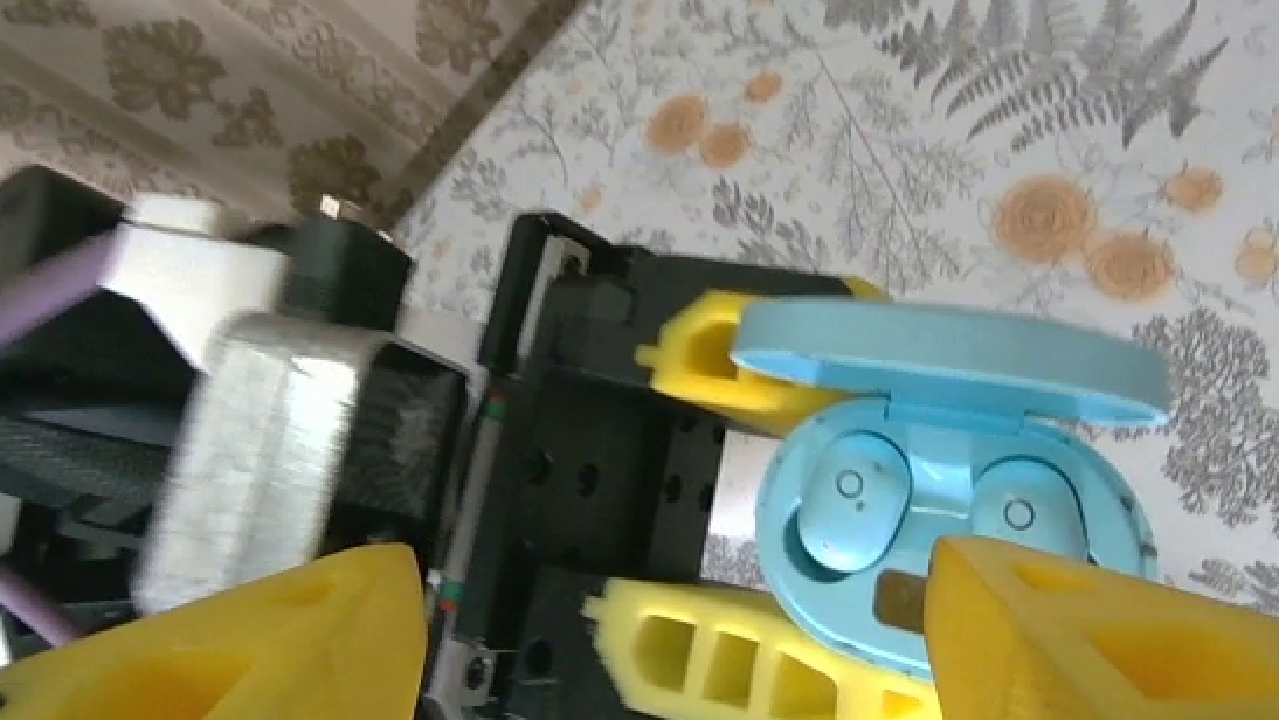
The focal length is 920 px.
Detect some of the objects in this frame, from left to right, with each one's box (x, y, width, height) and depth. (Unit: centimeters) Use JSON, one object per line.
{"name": "blue earbud", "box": [797, 432, 115, 141], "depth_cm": 14.1}
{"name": "blue earbud", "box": [968, 458, 122, 103], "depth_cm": 12.8}

